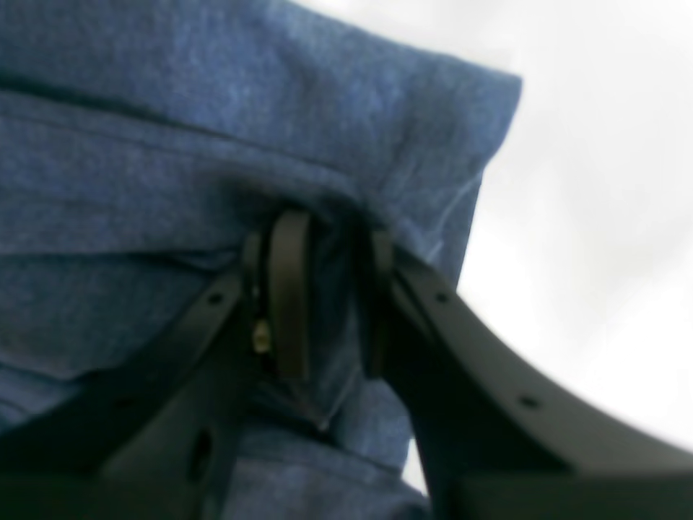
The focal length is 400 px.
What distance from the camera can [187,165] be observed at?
0.333 feet

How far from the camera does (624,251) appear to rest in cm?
14.7

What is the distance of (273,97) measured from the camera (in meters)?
0.103

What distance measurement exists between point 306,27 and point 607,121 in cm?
10.5

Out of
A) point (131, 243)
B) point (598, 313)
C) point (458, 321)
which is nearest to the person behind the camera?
point (458, 321)

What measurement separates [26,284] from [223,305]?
67 millimetres

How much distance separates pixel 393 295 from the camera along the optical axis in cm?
8.8

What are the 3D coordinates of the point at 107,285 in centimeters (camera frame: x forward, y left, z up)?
(11.0, 6.8, -0.7)

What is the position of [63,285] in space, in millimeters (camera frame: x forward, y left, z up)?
(107, 80, -7)

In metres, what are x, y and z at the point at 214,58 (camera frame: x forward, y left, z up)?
(0.099, 0.034, 0.051)

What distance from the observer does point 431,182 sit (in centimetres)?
11.0

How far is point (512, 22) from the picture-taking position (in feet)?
0.411

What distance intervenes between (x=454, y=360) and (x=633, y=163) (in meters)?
0.120

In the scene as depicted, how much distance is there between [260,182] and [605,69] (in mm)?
118

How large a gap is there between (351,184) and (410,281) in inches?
1.38

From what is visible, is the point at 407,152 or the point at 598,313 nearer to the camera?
the point at 407,152

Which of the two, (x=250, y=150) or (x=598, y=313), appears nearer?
(x=250, y=150)

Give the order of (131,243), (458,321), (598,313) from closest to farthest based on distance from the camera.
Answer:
1. (458,321)
2. (131,243)
3. (598,313)

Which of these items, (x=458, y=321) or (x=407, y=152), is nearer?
(x=458, y=321)

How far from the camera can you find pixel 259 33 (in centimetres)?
10.0

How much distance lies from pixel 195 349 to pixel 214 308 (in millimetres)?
14

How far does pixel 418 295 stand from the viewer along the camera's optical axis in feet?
0.275

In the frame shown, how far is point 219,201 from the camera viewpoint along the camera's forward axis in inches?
4.18
